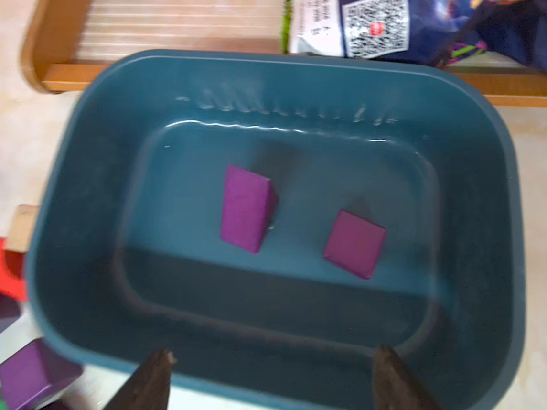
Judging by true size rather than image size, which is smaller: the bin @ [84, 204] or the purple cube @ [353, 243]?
the purple cube
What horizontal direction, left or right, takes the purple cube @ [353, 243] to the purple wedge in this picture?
left
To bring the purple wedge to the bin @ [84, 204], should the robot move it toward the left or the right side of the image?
left
